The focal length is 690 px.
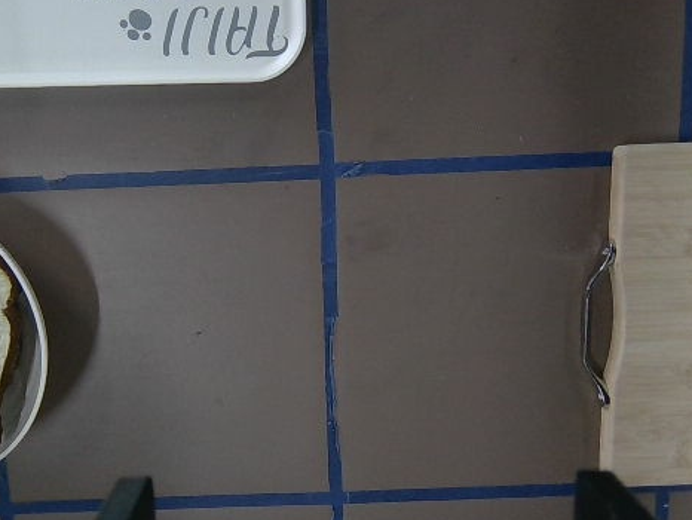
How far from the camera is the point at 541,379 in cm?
49.3

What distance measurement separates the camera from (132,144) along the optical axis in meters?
0.448

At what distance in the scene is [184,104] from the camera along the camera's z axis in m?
0.444

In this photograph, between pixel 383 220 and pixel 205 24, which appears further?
pixel 383 220

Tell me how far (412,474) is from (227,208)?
23.2cm

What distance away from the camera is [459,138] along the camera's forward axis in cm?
45.6

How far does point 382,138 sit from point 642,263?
0.188 m

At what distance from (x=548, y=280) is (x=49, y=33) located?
14.42 inches

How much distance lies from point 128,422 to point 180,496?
0.068 m

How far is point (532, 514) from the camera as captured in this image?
51.5 cm

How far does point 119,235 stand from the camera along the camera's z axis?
0.459 m

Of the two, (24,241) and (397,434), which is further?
(397,434)

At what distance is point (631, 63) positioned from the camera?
451mm

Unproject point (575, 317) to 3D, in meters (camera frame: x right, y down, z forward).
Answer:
(0.157, 0.039, 0.484)

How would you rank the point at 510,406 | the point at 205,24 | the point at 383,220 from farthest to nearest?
the point at 510,406, the point at 383,220, the point at 205,24

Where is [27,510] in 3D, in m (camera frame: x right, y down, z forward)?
(-0.234, 0.184, 0.499)

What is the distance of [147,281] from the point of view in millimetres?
466

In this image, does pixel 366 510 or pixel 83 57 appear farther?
pixel 366 510

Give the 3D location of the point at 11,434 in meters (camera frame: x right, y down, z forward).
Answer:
(-0.232, 0.121, 0.471)

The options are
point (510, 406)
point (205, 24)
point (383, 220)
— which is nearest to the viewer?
point (205, 24)

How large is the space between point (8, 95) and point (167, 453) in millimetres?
269

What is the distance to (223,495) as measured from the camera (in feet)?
1.653

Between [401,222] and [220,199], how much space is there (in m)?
0.122
